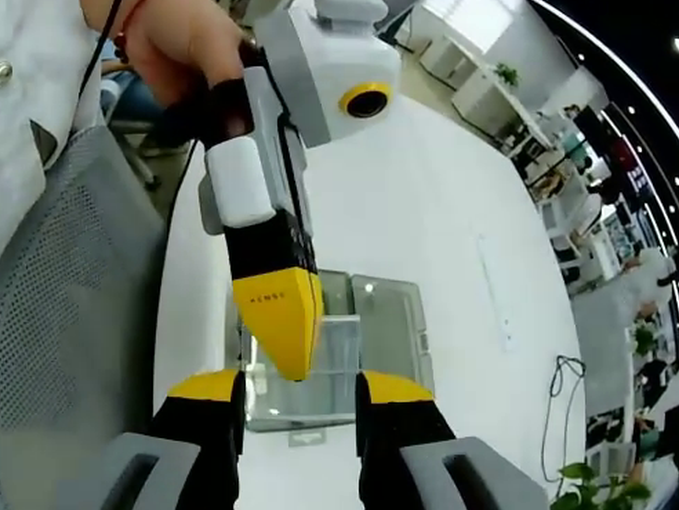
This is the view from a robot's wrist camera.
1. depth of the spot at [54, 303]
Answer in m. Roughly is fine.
about 0.13m
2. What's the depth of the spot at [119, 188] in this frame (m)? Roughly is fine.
about 0.19m
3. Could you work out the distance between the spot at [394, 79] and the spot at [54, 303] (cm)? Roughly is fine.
about 26cm
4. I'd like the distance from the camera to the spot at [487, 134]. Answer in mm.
about 3624mm
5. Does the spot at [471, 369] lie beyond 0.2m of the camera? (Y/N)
Y
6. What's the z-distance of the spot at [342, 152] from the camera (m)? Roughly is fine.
about 0.49m
